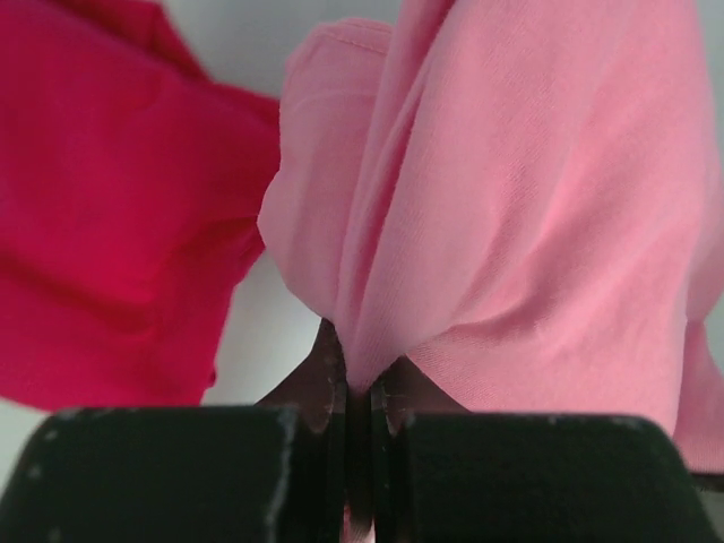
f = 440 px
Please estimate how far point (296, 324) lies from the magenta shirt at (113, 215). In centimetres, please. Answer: ~12.7 centimetres.
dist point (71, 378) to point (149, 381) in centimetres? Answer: ~4.6 centimetres.
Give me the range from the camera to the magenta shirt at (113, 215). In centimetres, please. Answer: ~24.8 centimetres.
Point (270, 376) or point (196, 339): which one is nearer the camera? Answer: Point (196, 339).
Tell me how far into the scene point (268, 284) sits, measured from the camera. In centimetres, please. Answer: ~28.9 centimetres.
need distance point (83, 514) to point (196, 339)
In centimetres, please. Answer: ~24.8 centimetres.
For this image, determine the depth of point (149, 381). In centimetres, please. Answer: ~26.1 centimetres.
